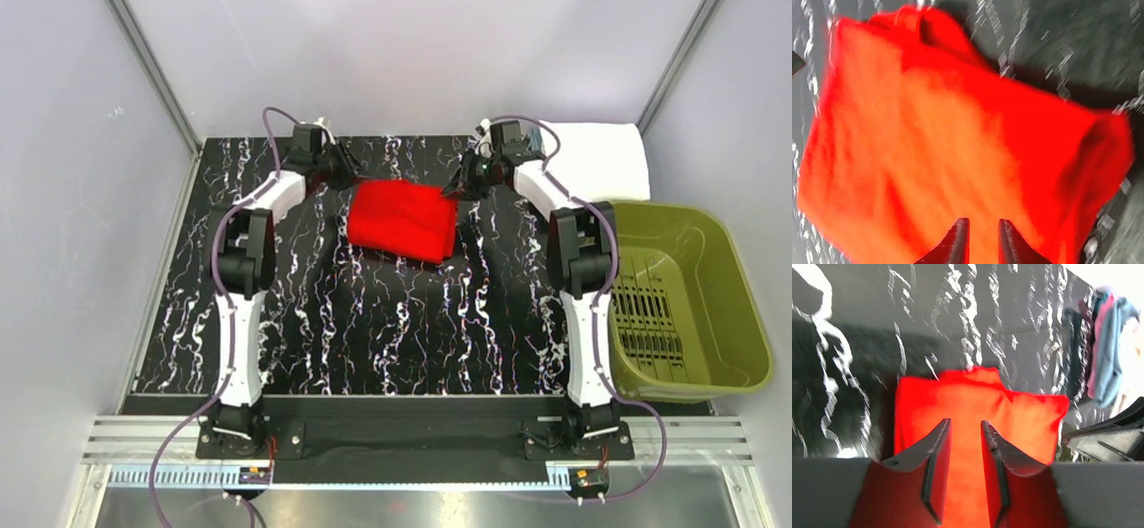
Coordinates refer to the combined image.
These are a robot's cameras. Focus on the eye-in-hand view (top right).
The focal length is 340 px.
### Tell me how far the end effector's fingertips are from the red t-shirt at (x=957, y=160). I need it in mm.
~54 millimetres.

